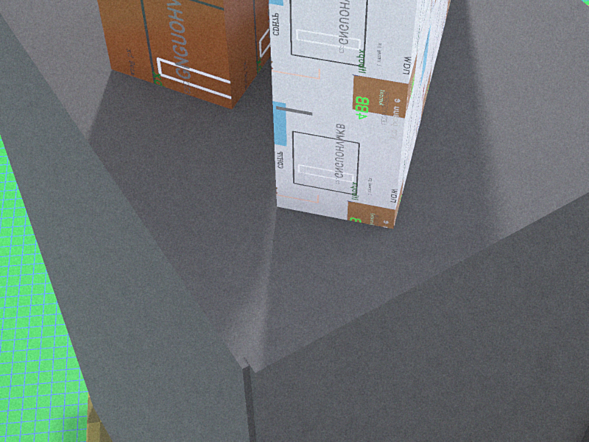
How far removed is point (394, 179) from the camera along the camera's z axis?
44.3 cm

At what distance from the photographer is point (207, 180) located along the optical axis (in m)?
0.490

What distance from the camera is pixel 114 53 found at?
20.78 inches

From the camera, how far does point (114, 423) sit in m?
1.035

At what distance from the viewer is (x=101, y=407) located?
1.081 meters

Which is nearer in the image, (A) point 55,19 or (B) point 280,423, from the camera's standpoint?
(B) point 280,423

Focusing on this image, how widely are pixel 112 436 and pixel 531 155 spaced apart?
2.464ft

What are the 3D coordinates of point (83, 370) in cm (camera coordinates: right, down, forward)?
(-22.4, 15.8, 108.0)

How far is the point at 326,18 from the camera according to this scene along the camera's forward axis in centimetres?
38.3

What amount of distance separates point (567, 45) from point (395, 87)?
186mm

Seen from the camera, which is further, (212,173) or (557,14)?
(557,14)

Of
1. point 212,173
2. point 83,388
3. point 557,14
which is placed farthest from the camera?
point 83,388

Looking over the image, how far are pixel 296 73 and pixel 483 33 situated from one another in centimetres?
18.3

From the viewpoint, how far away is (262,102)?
523 mm

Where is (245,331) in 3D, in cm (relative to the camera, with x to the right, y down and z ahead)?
(-2.1, 4.8, 43.6)

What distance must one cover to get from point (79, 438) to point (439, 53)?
1.508 meters

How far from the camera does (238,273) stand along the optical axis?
17.93 inches

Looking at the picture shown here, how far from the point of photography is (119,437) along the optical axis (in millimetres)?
1052

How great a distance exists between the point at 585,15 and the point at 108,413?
672 mm

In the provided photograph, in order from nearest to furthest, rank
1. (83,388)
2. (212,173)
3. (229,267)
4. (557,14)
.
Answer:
1. (229,267)
2. (212,173)
3. (557,14)
4. (83,388)

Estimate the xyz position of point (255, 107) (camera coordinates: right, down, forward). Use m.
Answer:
(-0.020, -0.058, 0.521)

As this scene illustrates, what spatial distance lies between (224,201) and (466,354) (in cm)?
15.8

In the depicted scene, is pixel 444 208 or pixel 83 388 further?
pixel 83 388
